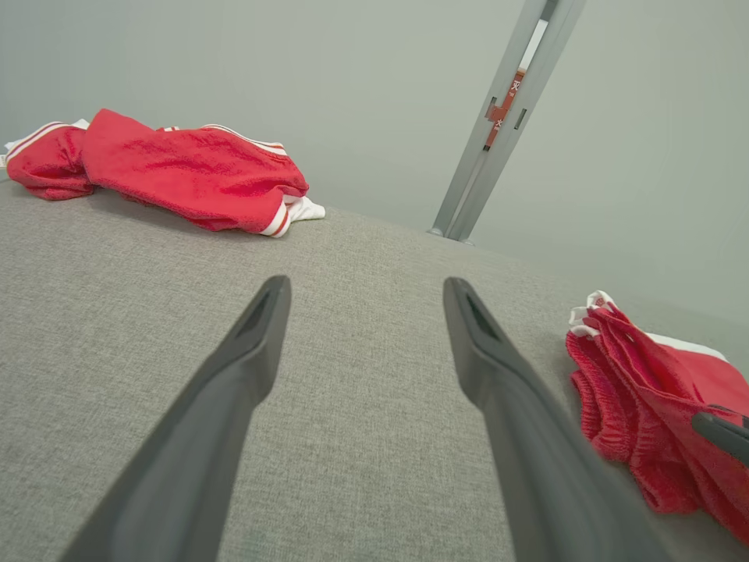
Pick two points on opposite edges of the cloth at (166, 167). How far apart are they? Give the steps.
Actual size ≈ 25.9 cm
Opposite edges: (18, 140), (305, 194)
Apparent size = √((305 - 18)² + (194 - 140)²) = 292 px
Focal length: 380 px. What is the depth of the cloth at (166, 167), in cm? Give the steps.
Distance = focal length × actual size / apparent size = 380 × 25.9 / 292 = 33.7 cm
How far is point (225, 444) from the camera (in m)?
0.066
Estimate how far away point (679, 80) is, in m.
0.596
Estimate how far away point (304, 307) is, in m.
0.278
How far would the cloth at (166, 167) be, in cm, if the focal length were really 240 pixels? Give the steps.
Distance = focal length × actual size / apparent size = 240 × 25.9 / 292 = 21.3 cm
